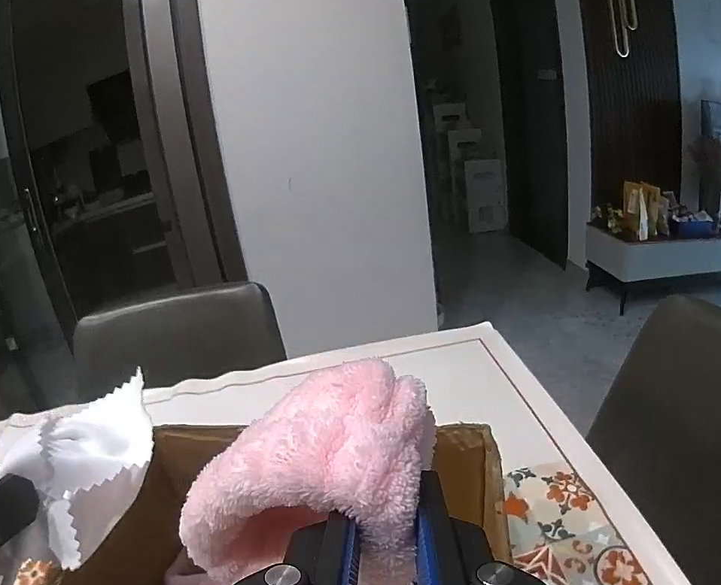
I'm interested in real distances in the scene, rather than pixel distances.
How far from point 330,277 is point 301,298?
11.6 centimetres

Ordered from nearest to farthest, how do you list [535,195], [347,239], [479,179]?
[347,239]
[535,195]
[479,179]

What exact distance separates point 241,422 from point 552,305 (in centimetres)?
213.6

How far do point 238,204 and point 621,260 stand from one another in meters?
1.764

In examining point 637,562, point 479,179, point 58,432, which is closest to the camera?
point 58,432

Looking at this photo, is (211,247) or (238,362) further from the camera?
(211,247)

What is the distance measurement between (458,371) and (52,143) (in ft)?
12.662

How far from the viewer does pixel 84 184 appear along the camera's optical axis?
3.270 meters

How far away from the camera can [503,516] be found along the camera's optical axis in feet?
0.600

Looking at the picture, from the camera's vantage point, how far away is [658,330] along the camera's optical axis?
1.391 ft

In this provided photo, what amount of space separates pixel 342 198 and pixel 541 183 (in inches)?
79.19

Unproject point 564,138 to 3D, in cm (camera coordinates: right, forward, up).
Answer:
(118.1, 246.4, 95.1)

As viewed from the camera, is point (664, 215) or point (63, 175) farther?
point (63, 175)

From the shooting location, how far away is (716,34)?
1.907m

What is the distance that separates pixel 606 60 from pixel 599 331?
1.446 metres

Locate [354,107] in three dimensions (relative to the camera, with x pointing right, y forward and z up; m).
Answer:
(-0.022, 1.300, 0.552)

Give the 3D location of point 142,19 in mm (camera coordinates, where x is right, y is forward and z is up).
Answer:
(-770, 1312, 999)

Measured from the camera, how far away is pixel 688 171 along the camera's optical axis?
2.200 meters

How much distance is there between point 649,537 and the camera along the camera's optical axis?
283 mm

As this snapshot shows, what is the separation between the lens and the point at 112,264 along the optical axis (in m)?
3.254

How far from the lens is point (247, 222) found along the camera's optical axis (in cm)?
139.5

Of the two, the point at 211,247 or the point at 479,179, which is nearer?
the point at 211,247

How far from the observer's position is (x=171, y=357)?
667mm
